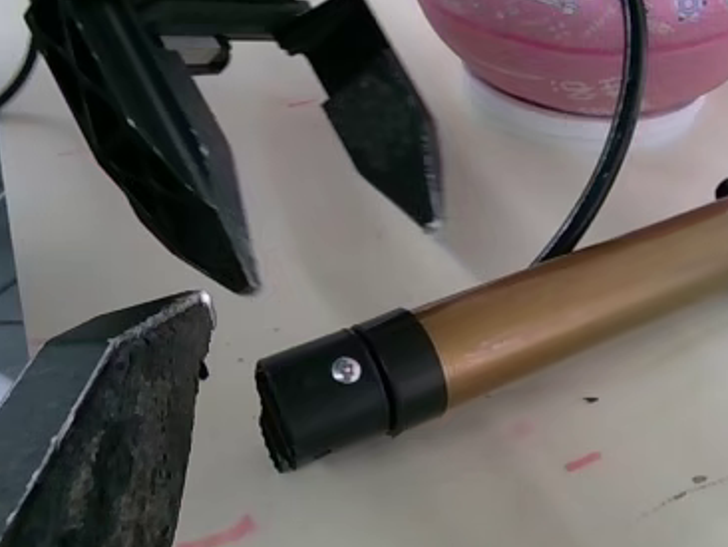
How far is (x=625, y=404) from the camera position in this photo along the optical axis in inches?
9.24

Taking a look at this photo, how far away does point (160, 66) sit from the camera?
0.573 feet

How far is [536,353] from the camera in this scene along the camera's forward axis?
223 millimetres

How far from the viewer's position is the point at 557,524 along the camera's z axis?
0.678ft

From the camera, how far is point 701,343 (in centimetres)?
25.0

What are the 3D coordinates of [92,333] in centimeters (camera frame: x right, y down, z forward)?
(-2.7, 0.6, 8.1)

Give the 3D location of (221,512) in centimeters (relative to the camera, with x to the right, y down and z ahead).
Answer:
(-3.9, 6.6, 21.7)

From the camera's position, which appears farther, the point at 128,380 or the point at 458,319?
the point at 458,319

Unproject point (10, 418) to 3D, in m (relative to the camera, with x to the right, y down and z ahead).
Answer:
(-0.030, 0.012, 0.068)

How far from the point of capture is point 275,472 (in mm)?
226

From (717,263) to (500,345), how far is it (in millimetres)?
80

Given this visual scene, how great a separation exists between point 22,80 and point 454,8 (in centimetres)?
22.3

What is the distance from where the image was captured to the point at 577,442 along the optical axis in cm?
22.6

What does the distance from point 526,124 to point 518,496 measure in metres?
0.18

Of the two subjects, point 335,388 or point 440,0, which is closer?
point 335,388

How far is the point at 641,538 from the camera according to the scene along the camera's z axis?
0.660 feet

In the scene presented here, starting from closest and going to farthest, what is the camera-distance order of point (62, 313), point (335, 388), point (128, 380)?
point (128, 380) → point (335, 388) → point (62, 313)

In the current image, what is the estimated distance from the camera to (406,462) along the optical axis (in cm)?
22.6

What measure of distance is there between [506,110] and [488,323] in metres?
0.15

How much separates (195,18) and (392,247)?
0.12 metres

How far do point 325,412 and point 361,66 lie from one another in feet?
0.32

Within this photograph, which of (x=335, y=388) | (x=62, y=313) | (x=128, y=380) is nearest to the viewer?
(x=128, y=380)

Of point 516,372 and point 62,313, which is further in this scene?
point 62,313
